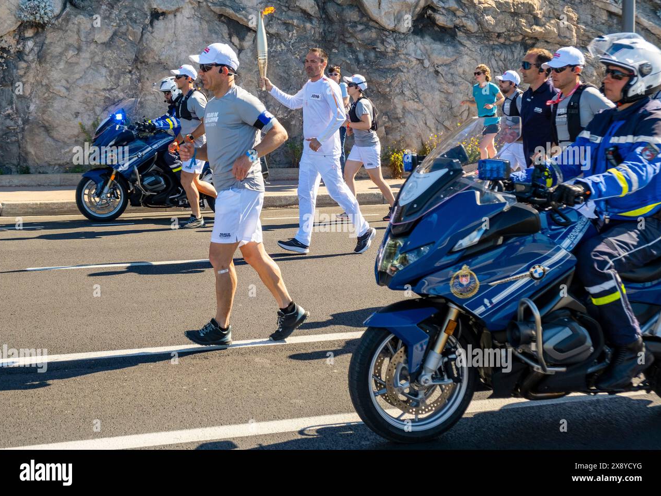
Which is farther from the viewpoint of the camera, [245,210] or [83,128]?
[83,128]

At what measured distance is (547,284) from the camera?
3.68m

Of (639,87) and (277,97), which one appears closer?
(639,87)

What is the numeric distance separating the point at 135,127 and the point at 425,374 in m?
8.31

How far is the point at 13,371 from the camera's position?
4.94m

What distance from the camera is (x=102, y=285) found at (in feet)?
23.6

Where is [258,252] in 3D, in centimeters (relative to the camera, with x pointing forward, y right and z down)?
(544, -51, 3)

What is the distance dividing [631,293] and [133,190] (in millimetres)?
8379

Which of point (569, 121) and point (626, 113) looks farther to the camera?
point (569, 121)

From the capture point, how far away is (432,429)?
12.6 ft

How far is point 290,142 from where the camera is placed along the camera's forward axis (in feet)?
54.7

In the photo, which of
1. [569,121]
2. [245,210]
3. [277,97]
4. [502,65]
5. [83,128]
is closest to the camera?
[245,210]

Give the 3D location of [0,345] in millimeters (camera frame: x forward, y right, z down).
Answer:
(5466, -2356, 693)

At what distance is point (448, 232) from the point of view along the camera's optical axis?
361 cm

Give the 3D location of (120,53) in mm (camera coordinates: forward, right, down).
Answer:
(15783, -4336, -4010)

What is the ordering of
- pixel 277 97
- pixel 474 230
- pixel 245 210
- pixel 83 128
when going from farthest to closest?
pixel 83 128, pixel 277 97, pixel 245 210, pixel 474 230

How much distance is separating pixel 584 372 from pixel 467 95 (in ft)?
50.1

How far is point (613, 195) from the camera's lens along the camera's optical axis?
11.9 feet

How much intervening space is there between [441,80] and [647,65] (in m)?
14.7

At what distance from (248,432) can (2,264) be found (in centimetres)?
519

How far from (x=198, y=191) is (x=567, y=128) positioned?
6.04 meters

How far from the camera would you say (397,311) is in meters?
3.72

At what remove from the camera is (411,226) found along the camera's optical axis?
3705mm
